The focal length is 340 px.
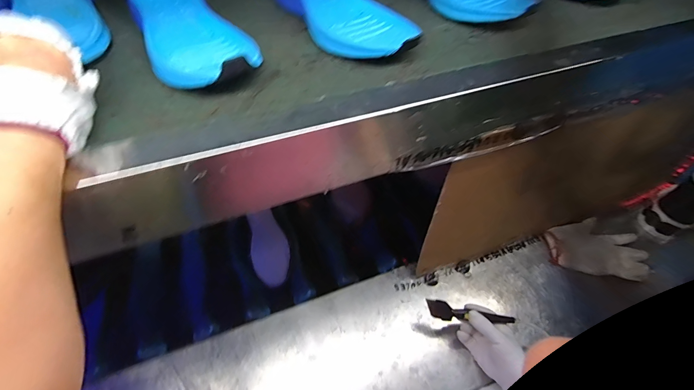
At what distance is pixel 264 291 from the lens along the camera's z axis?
2.232 feet

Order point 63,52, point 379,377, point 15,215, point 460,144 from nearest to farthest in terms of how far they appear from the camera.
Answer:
point 15,215 → point 63,52 → point 460,144 → point 379,377

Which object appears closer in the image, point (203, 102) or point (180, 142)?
point (180, 142)

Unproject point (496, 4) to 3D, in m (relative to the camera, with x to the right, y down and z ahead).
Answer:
(0.194, -0.247, 0.447)

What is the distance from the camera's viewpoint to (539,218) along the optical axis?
85.3 cm

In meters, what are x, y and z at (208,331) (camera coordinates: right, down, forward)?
(-0.256, 0.252, 0.634)

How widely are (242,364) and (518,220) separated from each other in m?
0.72

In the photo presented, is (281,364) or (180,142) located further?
(281,364)

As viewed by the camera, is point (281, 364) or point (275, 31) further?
point (281, 364)

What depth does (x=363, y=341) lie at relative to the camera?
0.59 meters

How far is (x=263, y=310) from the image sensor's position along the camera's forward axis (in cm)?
65.9

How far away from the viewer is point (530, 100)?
572mm

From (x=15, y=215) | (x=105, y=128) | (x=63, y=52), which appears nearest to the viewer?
(x=15, y=215)

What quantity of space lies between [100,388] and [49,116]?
0.49 meters

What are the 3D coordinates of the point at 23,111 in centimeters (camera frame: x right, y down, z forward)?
(-23.1, -6.0, 24.5)

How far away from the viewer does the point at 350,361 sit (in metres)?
0.57

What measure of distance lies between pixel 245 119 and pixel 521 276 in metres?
0.61

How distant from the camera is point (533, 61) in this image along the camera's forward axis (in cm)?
39.1

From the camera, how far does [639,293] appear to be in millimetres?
667

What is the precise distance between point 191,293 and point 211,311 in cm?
6.0

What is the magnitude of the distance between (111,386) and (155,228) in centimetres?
37.9

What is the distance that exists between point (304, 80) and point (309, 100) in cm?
3.6

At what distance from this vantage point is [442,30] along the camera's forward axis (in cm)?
44.4
